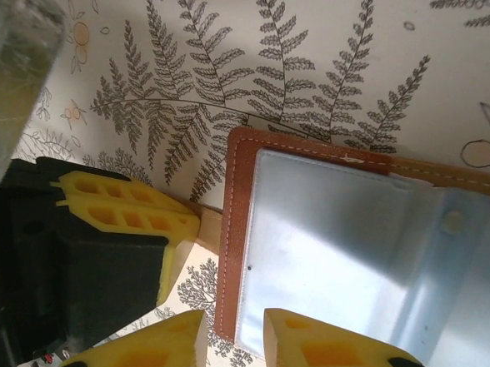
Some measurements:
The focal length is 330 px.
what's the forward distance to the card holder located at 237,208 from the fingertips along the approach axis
About 5.1 cm.

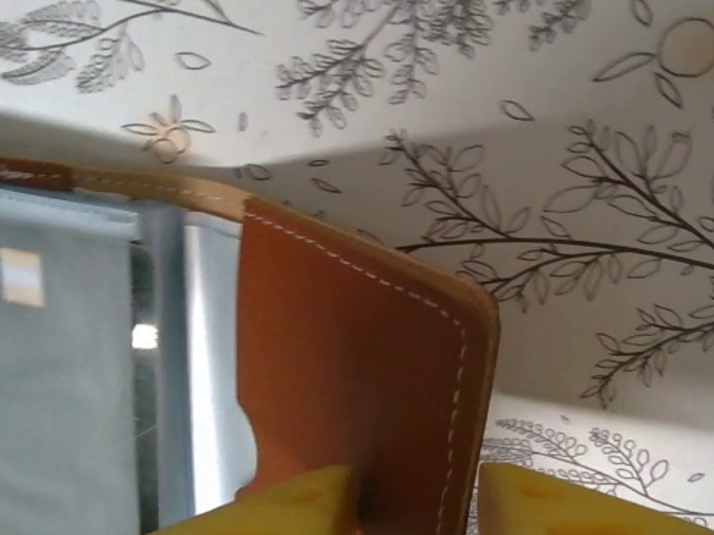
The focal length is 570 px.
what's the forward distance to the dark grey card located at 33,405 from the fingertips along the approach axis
About 3.1 cm.

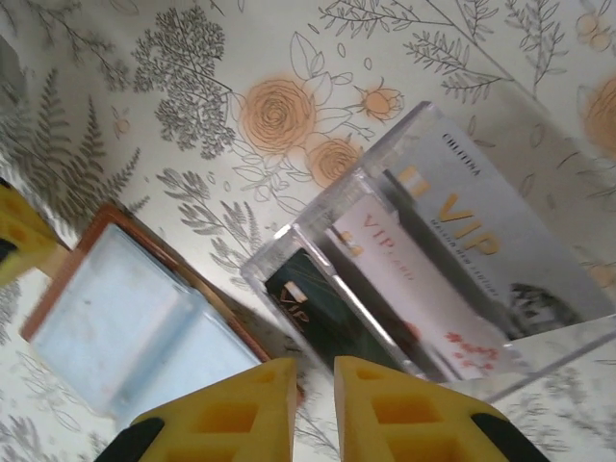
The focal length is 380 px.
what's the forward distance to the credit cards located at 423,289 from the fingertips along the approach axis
About 5.2 cm.

